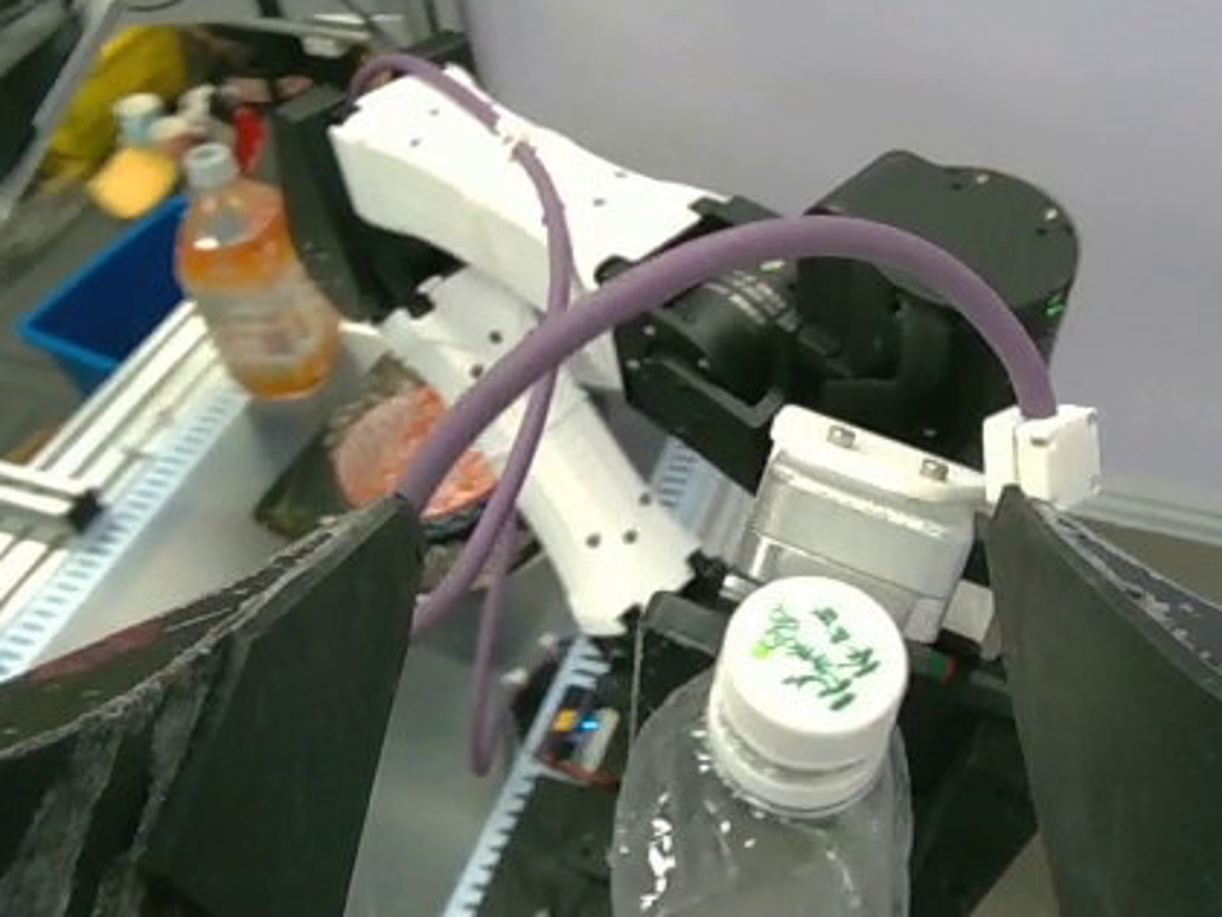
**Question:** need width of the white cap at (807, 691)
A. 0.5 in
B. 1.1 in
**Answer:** B.

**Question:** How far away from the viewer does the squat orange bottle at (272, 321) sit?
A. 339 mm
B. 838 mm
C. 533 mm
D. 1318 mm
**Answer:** B.

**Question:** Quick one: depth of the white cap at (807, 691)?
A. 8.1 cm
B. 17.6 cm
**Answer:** B.

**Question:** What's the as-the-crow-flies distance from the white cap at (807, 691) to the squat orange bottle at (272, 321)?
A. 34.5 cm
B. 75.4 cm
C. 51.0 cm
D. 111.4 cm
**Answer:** B.

